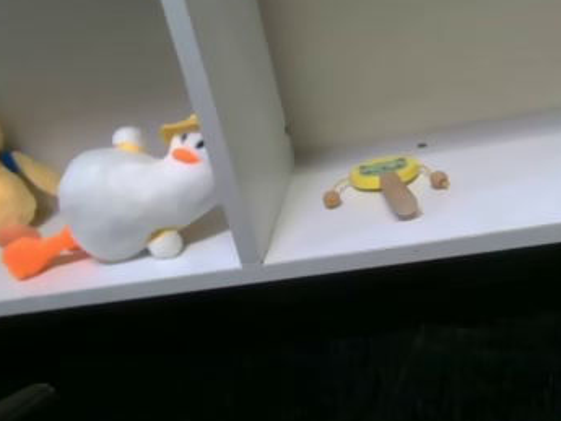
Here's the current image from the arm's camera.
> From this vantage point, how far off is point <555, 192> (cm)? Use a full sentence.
Looking through the camera, point <555, 192> is about 31.8 cm away.
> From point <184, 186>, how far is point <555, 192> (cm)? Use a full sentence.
A straight line from point <184, 186> to point <555, 192> would be 23.2 cm long.
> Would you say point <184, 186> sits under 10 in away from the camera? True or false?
false
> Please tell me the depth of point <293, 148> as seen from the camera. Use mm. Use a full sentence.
From where the picture was taken, point <293, 148> is about 499 mm away.
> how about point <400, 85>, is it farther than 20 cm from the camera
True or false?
true
